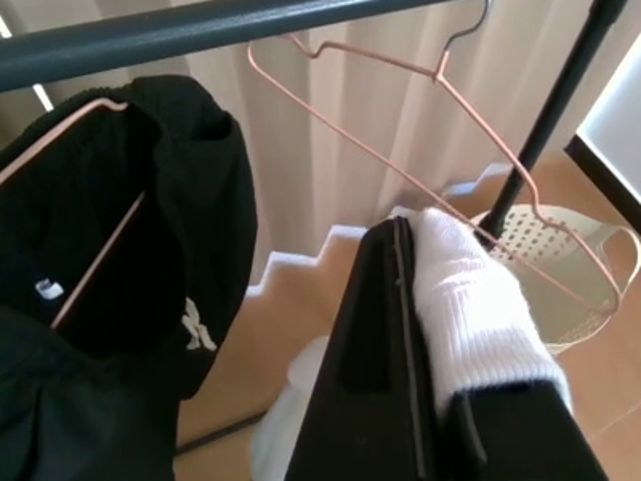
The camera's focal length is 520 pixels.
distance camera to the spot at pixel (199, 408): 1364 mm
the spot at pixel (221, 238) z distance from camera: 616 mm
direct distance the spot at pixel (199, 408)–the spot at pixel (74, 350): 1046 mm
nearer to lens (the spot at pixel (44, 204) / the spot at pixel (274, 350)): The spot at pixel (44, 204)
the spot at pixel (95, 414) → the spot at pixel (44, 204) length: 176 mm
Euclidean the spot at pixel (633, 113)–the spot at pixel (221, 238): 1418 mm
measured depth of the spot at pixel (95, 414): 449 mm
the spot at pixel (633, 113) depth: 1492 mm
